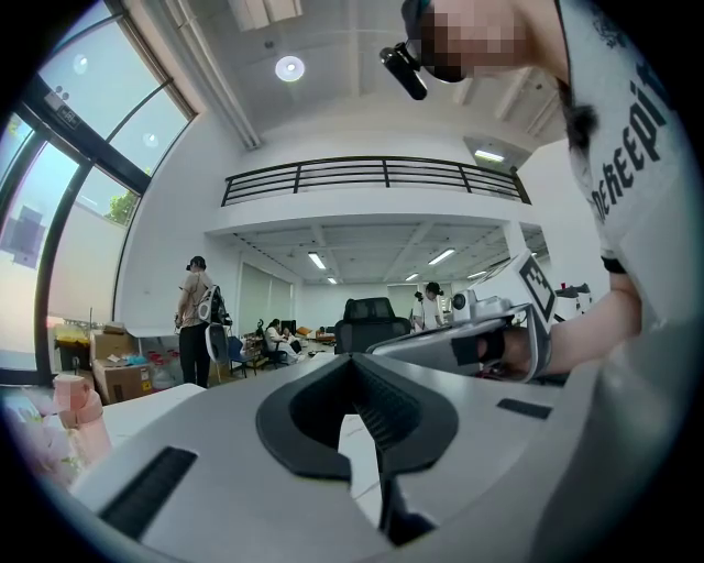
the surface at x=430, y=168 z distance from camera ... 2.43 metres
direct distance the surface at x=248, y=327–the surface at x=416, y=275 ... 4.75 metres
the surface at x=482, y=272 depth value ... 4.78 metres
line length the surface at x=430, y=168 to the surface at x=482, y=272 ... 4.26 metres
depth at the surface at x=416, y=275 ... 4.86 metres
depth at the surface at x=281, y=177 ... 2.50 metres
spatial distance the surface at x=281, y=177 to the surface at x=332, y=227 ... 1.28 metres
